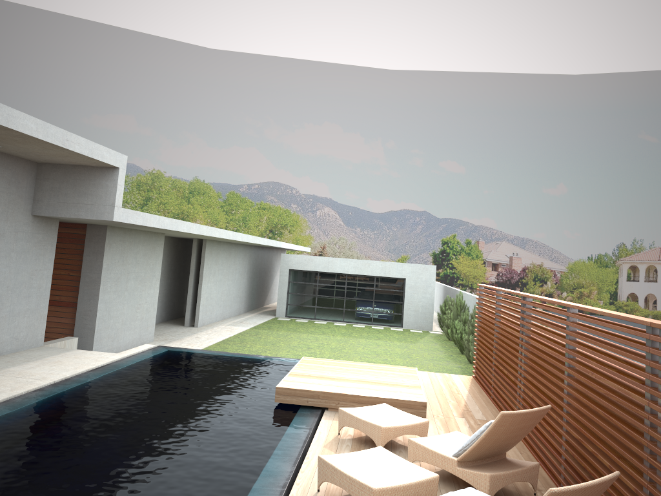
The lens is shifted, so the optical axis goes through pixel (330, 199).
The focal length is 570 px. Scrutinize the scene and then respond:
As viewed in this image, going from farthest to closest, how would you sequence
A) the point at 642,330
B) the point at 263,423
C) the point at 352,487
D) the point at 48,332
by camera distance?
the point at 48,332 > the point at 263,423 > the point at 352,487 > the point at 642,330

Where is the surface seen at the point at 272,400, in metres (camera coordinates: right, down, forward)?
(-0.81, 2.76, 7.89)

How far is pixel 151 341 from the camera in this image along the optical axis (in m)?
15.4

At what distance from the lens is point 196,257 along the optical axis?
1968 cm

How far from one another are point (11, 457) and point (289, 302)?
66.2ft

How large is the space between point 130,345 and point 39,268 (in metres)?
4.59

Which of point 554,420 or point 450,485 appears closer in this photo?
point 450,485

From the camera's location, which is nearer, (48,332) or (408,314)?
(48,332)

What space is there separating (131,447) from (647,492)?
4494mm

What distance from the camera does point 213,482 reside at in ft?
16.2

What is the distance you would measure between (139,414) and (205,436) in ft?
3.61

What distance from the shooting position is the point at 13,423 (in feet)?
19.9

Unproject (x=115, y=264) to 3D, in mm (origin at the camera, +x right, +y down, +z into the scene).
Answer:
(-4935, 1475, 13077)

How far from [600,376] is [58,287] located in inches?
461

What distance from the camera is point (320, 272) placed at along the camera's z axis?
25.1m

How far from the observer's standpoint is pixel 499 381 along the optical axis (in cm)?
856

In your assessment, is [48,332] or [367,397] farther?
[48,332]

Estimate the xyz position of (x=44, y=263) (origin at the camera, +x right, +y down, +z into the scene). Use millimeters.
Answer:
(-5202, 1157, 10366)

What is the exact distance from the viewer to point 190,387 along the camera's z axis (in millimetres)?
8272

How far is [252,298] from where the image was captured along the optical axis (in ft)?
88.4

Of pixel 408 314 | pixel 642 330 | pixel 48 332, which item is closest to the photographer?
pixel 642 330

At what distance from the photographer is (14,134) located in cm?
735

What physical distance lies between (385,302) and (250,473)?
19894 mm
